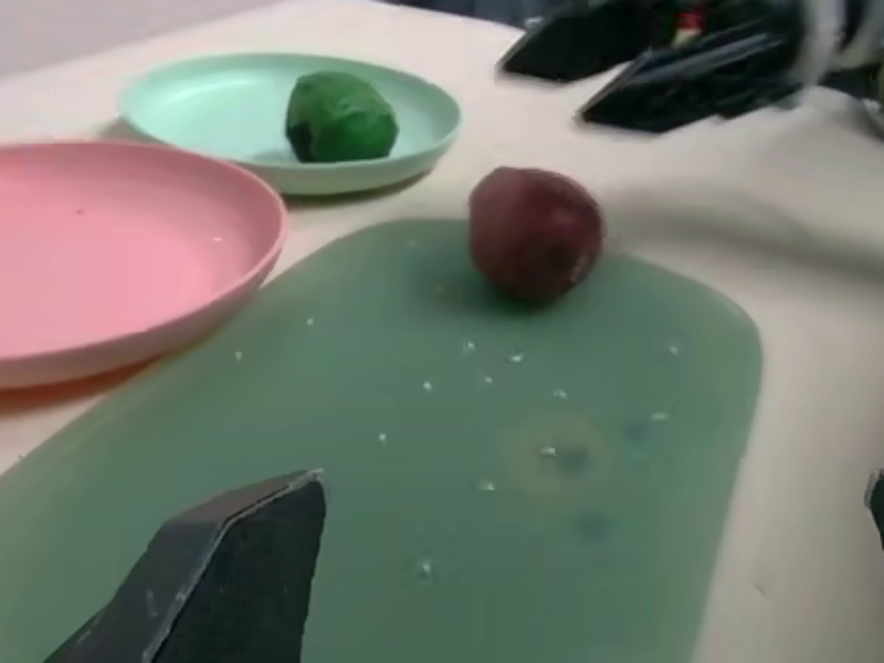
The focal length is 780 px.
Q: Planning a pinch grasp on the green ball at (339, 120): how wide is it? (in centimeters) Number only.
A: 5.5
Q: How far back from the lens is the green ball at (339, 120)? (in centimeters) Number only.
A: 39.5
